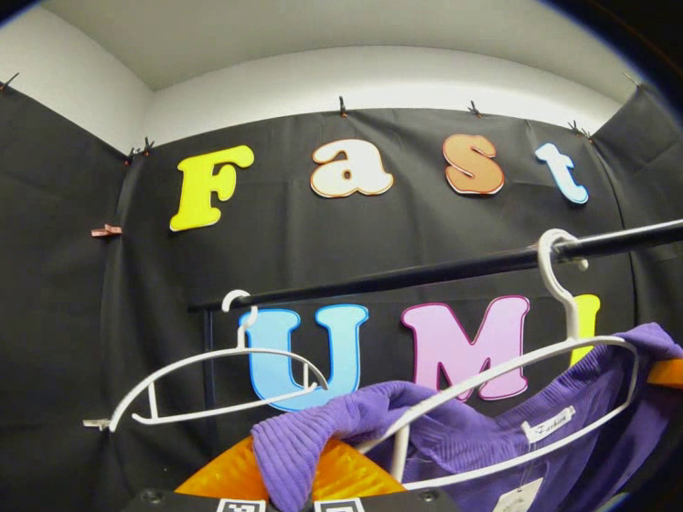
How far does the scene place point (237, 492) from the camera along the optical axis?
0.204 feet

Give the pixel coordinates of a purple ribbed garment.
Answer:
[510,450]

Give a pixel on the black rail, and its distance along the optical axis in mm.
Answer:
[437,272], 238 mm

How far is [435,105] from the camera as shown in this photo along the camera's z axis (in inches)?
41.26

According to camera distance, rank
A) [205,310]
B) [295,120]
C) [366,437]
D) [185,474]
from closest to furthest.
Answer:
[366,437]
[205,310]
[185,474]
[295,120]

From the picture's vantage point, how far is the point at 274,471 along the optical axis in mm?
76

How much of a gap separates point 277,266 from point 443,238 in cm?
45.0

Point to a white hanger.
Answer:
[554, 363]

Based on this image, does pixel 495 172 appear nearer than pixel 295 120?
Yes

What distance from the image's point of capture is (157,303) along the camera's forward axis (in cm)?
75.5

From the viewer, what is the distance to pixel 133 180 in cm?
95.5

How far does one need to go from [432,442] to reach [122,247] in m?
1.110

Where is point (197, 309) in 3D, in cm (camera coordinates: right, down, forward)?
(-24.9, 10.4, 45.8)

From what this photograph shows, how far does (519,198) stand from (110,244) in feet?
4.638

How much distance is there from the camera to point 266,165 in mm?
884

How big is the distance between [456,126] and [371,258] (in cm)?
65.0

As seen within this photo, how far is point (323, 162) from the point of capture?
866mm

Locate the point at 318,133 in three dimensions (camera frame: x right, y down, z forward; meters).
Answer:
(-0.061, -0.474, 0.920)

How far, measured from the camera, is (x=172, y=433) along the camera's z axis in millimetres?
610
